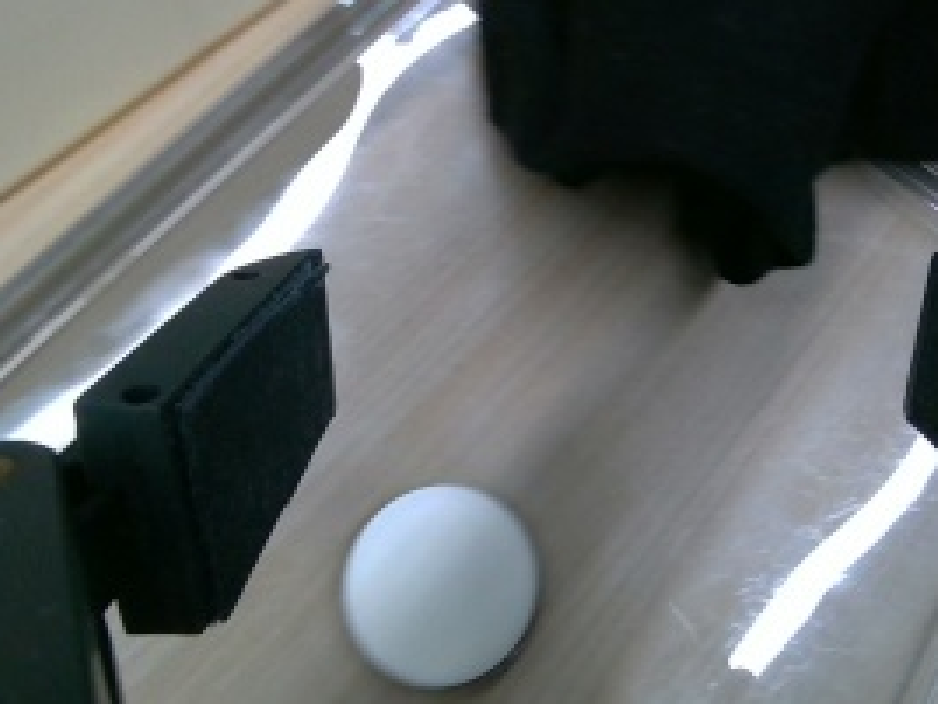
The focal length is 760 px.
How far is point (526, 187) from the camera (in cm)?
17.9
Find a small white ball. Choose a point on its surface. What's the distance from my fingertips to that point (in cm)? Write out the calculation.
Where the fingertips would meet: at (638, 307), depth ~ 11.2 cm
Small white ball: at (442, 586), depth ~ 14.1 cm
Forward = object depth - fingertip depth = 14.1 - 11.2 = 2.9 cm
Right of the fingertips ~ -3.4 cm
Down from the fingertips ~ 5.2 cm
Total distance = sqrt(forward**2 + right**2 + down**2) = sqrt(2.9**2 + (-3.4)**2 + 5.2**2) = 6.9 cm
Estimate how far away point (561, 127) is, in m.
0.153
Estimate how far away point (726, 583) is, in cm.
15.4
